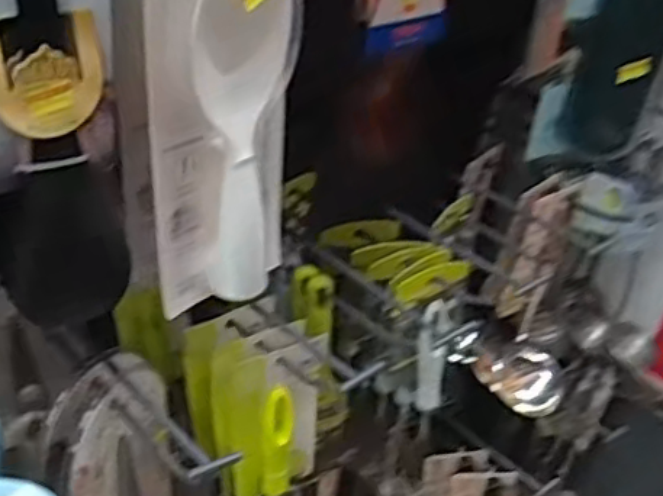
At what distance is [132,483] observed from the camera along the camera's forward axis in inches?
25.18

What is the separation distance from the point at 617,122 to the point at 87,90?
17.89 inches

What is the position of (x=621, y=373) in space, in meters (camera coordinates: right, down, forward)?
(0.378, 0.169, 1.090)

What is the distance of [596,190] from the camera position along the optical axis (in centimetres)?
93.2

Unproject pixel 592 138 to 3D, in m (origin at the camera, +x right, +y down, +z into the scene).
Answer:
(0.213, -0.086, 0.708)

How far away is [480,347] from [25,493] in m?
0.63

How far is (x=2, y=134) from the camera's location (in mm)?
392

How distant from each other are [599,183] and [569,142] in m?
0.23

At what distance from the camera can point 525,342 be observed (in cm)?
93.1

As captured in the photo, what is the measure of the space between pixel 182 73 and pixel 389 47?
0.26 meters

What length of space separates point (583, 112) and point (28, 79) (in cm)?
46.6

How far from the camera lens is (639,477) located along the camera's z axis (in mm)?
1240

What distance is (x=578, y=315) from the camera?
1115mm

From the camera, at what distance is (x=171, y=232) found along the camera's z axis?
0.48 m

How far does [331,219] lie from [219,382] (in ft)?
1.03

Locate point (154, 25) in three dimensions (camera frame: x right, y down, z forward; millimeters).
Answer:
(-87, -106, 409)

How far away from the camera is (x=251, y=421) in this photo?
0.62m

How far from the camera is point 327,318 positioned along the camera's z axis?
689 millimetres
